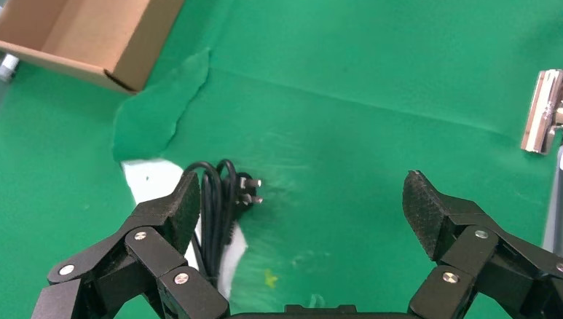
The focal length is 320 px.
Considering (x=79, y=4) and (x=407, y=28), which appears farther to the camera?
(x=79, y=4)

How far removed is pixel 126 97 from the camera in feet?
1.22

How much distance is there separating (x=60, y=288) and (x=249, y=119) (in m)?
0.26

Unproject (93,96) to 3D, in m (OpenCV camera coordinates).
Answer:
(-0.224, -0.075, 0.377)

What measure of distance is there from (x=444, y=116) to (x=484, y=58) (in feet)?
0.24

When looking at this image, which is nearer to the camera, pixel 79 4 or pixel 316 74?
pixel 316 74

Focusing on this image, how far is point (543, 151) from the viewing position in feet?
0.91

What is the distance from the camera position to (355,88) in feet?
1.06

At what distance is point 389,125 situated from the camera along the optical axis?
31.0 centimetres

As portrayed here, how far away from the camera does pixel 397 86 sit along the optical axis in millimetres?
318

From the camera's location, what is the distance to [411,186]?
0.486 ft

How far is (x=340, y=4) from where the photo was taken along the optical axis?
1.155 feet

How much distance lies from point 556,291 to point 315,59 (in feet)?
0.97

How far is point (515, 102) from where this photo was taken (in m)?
0.29

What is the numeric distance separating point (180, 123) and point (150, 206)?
241 mm

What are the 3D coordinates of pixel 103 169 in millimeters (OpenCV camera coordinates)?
(-198, 11, 350)

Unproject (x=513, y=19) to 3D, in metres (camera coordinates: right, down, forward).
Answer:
(0.232, -0.140, 0.314)

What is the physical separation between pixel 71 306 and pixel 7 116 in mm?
435

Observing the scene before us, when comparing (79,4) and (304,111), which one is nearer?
(304,111)

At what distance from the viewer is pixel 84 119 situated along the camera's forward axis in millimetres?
371
